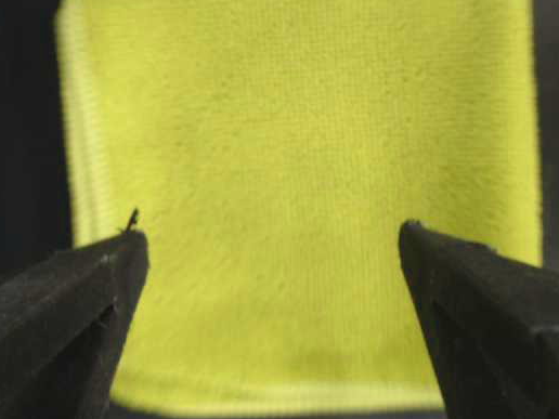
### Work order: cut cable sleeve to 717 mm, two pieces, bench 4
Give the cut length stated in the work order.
717 mm

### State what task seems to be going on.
The gripper seems to be about to handle or fold a piece of fabric.

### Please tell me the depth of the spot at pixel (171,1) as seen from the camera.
23.5 cm

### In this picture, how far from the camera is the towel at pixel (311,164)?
23.5 cm

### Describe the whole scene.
A piece of bright yellow fabric with a fine ribbed texture lies flat on a dark surface, filling most of the view. Two dark gripper fingers reach in from the lower left and lower right corners. The image is somewhat blurry.

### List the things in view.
Yellow cloth, two dark gripper fingers, dark surface

